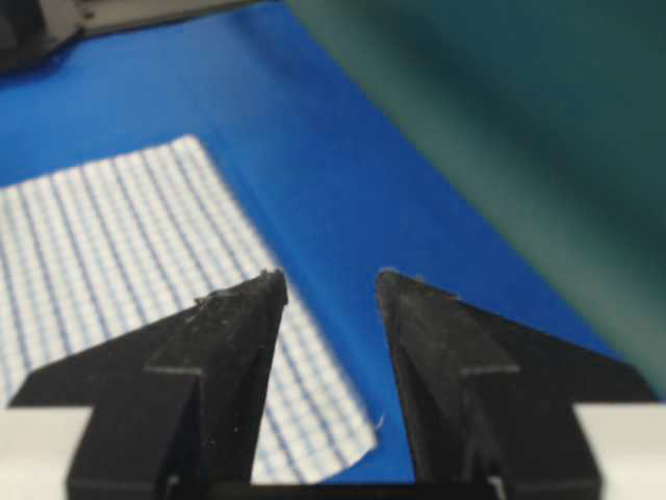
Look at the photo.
the towel seen at (x=105, y=239) depth from viewpoint (cm):
53.9
measured depth of the surface at (x=157, y=128) (cm):
65.4
the surface at (x=43, y=214) vs the surface at (x=279, y=413) farther:
surface at (x=43, y=214)
the surface at (x=212, y=105) observed depth (cm):
68.8
direct distance the towel seen at (x=105, y=239)–the surface at (x=279, y=413) (cm):
21.3
estimated depth of the surface at (x=261, y=38) (cm):
80.0
the surface at (x=315, y=22) distance from lens (cm):
80.5
